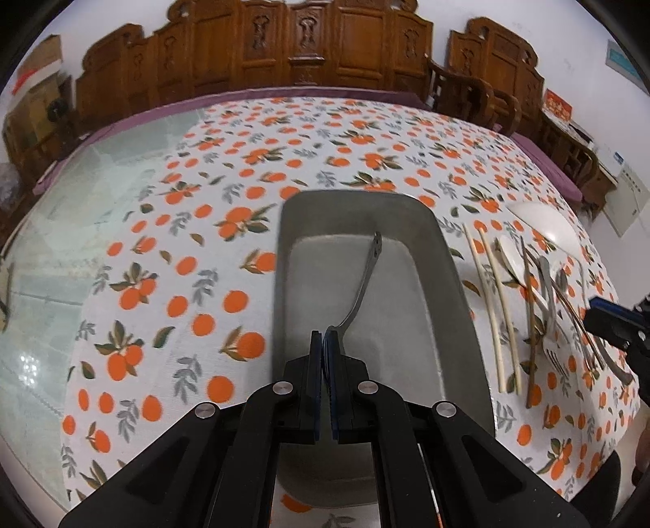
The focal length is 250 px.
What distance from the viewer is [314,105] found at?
0.448 metres

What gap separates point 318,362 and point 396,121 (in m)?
0.506

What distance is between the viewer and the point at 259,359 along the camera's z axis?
16.9 cm

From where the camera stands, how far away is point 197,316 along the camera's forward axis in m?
0.183

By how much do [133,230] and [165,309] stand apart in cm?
13.3

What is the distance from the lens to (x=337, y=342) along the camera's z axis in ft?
0.367

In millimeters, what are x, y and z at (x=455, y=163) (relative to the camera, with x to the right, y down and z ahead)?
(218, -189, 347)

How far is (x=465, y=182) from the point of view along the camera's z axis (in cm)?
31.6

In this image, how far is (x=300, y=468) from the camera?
12.7 cm

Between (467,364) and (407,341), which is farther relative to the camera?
(407,341)

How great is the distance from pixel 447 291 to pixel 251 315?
0.491 feet

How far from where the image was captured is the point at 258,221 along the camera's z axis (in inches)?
9.53

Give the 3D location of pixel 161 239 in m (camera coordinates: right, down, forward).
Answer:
(-0.174, -0.039, 0.225)

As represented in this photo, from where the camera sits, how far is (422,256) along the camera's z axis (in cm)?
20.6

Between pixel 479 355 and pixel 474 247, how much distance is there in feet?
0.519

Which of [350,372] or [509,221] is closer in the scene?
[350,372]

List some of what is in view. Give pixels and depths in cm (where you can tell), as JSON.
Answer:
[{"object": "fork", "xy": [549, 321]}, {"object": "tabletop", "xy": [203, 260], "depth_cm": 21.3}, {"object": "orange-print cloth", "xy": [366, 134], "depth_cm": 37.1}, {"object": "white spoon", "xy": [513, 254], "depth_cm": 22.4}, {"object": "metal spoon", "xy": [364, 280], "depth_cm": 20.5}]

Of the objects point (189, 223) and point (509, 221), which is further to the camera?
point (509, 221)
